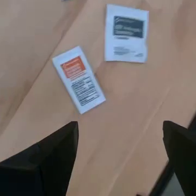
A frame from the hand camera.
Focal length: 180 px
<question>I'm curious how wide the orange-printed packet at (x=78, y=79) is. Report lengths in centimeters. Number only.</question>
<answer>3.2</answer>
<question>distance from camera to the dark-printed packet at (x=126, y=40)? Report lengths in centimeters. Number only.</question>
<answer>19.2</answer>
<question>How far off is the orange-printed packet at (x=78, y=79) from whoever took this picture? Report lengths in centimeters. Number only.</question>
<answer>18.2</answer>
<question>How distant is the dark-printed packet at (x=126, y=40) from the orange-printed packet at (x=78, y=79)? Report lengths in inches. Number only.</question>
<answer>2.7</answer>
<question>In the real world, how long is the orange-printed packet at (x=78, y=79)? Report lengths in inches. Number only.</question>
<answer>2.5</answer>
